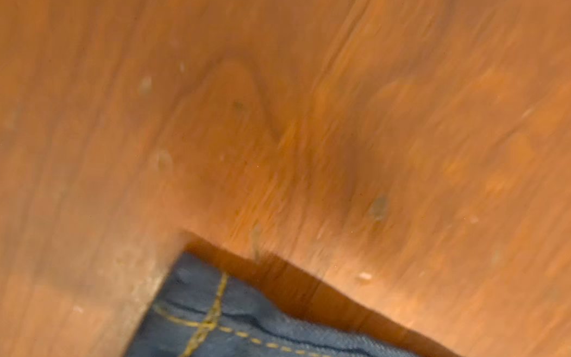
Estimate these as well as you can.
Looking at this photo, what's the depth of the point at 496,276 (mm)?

~109 millimeters

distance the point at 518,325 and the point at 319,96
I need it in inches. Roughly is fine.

~4 inches

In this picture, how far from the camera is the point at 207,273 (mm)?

~103 millimeters

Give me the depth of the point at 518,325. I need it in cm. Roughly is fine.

~11 centimeters

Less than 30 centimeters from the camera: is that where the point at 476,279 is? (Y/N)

Y

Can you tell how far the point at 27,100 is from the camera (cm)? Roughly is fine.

~9 centimeters

